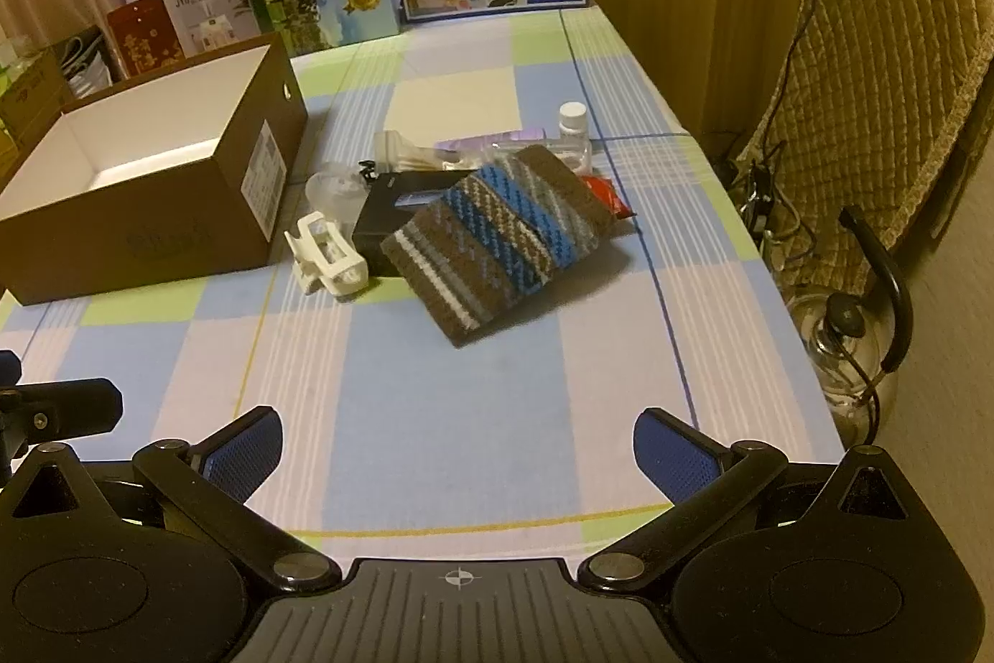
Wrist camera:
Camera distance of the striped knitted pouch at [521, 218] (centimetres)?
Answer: 34.9
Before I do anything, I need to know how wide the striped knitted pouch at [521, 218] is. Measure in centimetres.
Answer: 8.8
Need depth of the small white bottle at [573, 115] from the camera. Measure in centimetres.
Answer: 45.2
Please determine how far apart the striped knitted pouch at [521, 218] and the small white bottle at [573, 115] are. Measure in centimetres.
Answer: 15.9
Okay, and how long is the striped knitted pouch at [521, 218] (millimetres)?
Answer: 136
